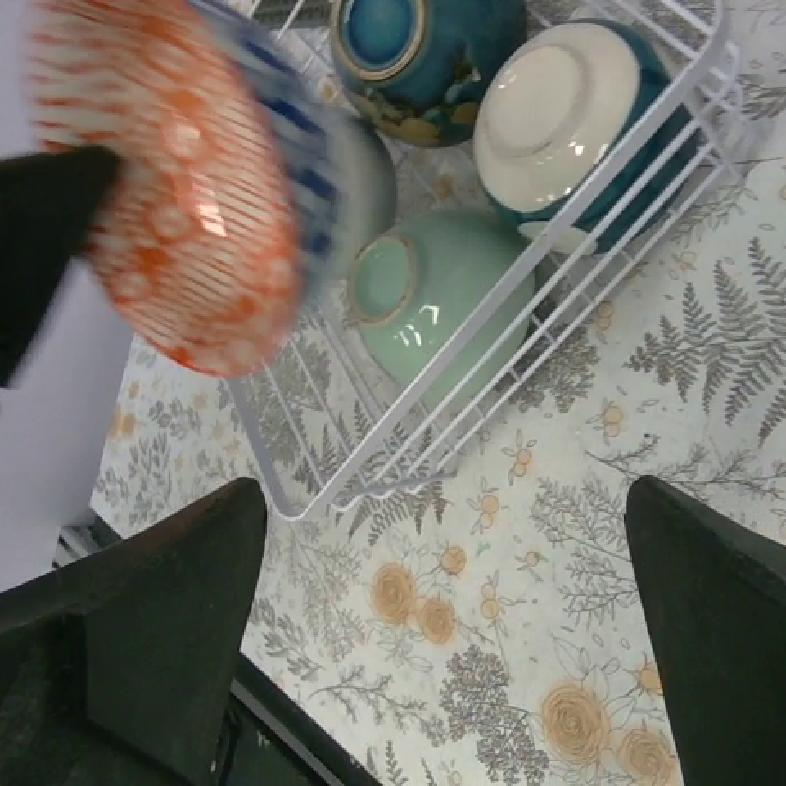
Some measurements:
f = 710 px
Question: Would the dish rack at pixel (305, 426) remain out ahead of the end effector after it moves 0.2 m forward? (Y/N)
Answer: Y

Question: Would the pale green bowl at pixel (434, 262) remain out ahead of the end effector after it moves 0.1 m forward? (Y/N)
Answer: Y

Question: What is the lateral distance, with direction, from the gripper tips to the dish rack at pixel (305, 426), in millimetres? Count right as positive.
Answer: -111

